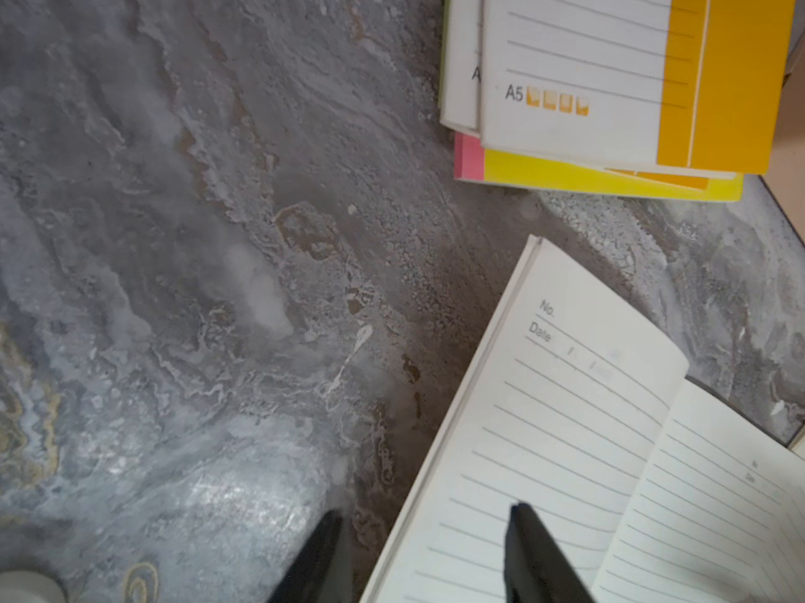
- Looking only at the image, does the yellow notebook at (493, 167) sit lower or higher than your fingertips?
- In the image, the yellow notebook at (493, 167) appears higher than the fingertips.
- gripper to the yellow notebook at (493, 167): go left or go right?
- Hmm, right.
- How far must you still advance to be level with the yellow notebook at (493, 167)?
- Around 0.085 metres forward.
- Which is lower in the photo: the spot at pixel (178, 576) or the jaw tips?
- In the photo, the spot at pixel (178, 576) appears lower than the jaw tips.
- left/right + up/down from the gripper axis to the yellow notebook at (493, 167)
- You'd move 0.023 metres right and 0.058 metres up.
